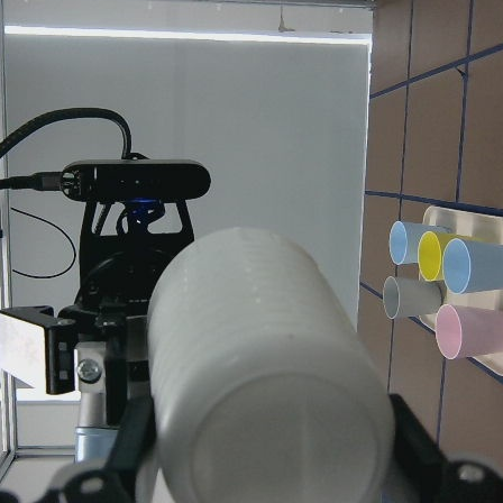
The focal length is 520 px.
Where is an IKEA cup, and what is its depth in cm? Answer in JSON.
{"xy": [469, 331], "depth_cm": 69.3}
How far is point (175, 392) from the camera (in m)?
0.13
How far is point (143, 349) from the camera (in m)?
0.28
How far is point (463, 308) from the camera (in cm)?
72.1
